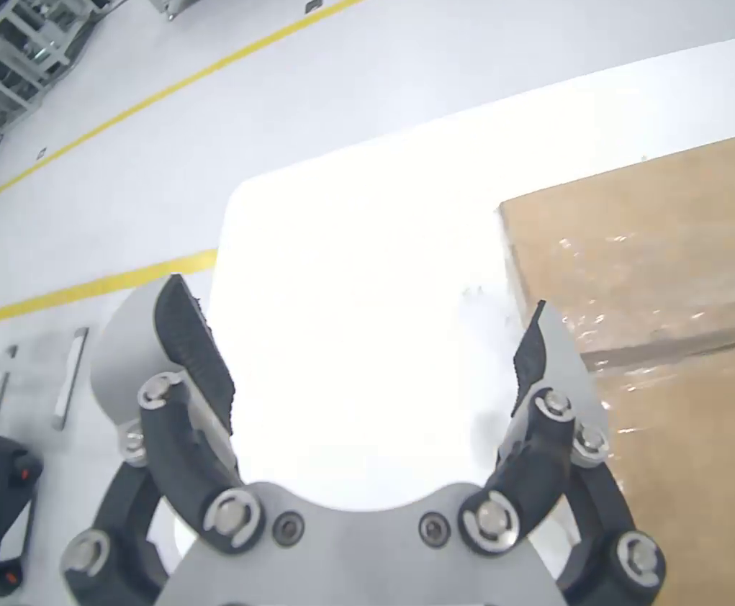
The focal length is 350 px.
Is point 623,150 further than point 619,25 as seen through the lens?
No

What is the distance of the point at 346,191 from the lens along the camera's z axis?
519mm

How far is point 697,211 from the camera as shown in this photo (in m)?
0.192

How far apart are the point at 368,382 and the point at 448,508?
35.6cm

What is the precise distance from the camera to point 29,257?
215.4cm

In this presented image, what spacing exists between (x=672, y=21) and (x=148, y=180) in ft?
8.070

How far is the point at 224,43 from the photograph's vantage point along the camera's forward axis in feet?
6.857

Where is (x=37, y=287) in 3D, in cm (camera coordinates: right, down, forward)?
(-201.6, -9.0, 198.4)

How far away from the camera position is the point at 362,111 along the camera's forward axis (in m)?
1.420

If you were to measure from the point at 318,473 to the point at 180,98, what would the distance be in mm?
2501

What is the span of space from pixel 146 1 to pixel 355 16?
2910 millimetres

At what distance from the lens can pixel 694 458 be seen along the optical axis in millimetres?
160

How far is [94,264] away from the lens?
1.813m

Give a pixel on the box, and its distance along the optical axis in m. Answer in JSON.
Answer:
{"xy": [695, 250], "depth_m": 0.186}

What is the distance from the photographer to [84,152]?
92.57 inches

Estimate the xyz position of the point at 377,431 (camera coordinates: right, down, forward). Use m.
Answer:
(0.011, 0.144, 0.392)

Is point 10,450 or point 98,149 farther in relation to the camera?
point 98,149

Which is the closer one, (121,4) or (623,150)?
(623,150)
